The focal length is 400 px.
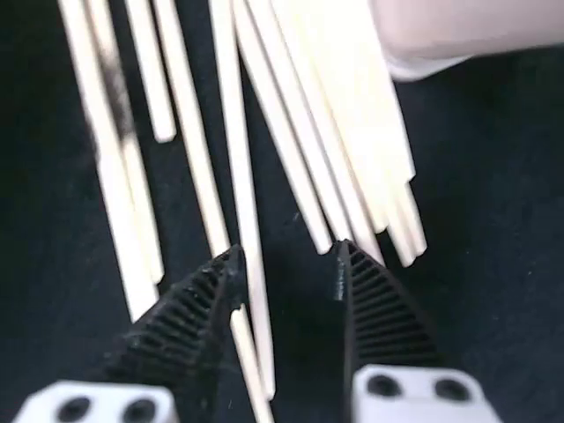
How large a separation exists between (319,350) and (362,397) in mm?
89

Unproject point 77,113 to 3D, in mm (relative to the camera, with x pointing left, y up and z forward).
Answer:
(63, 29, 127)

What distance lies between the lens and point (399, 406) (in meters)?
0.072

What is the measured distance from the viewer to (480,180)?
15.1 centimetres

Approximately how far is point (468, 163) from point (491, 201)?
1.9 cm

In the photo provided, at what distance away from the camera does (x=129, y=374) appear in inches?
3.23

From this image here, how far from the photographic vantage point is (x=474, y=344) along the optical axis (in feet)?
0.557

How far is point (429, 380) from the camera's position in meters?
0.076

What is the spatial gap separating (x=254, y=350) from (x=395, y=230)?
0.071 m

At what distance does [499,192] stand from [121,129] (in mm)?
139

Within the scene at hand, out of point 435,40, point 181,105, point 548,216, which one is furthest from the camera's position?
point 548,216

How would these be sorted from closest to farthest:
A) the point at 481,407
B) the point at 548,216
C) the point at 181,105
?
the point at 481,407
the point at 181,105
the point at 548,216

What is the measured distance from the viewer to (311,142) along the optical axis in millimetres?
137

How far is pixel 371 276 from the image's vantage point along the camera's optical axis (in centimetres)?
11.3

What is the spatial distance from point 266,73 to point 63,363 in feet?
0.415

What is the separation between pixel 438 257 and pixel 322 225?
0.050 metres

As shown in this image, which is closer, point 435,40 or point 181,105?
point 435,40

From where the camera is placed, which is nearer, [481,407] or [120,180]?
[481,407]

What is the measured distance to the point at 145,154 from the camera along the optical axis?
13.3 centimetres

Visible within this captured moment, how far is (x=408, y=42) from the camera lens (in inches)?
4.56

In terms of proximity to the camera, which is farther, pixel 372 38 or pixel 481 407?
pixel 372 38

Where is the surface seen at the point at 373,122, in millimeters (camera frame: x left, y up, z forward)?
(-33, 29, 137)

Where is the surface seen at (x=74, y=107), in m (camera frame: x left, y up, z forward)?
(0.064, 0.031, 0.127)
